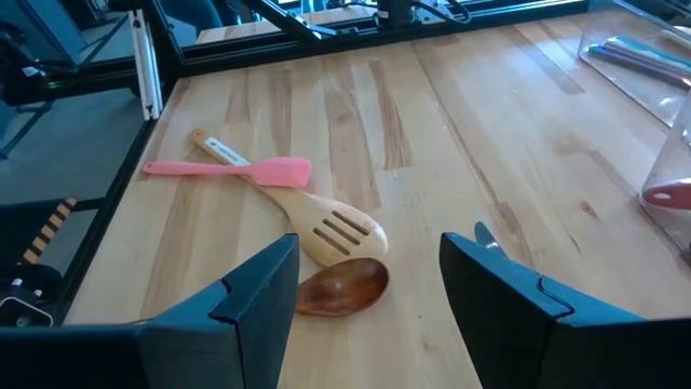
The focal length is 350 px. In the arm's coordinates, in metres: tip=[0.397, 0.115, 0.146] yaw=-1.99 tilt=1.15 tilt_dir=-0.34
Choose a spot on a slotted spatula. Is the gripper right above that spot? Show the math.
Slotted spatula: at (333, 231)
Where the gripper would land: below the picture
Error right in the picture ≈ -0.047 m
Error up in the picture ≈ 0.128 m
Picture right, in the arm's axes = (cos(yaw), sin(yaw)) = (cos(-1.99), sin(-1.99)) = (-0.407, -0.913)
Picture up, in the arm's axes = (-sin(yaw), cos(yaw)) = (0.913, -0.407)
Move = error right · picture right + error up · picture up = -0.047 · (-0.407, -0.913) + 0.128 · (0.913, -0.407) = (0.136, -0.009) m
New position = tip + move = (0.397, 0.115) + (0.136, -0.009) = (0.533, 0.106) m
Distance to move = √(0.136² + (-0.009)²) = 0.136 m
Lined up (within 0.02 m)? 0.136 ≥ 0.02, so no
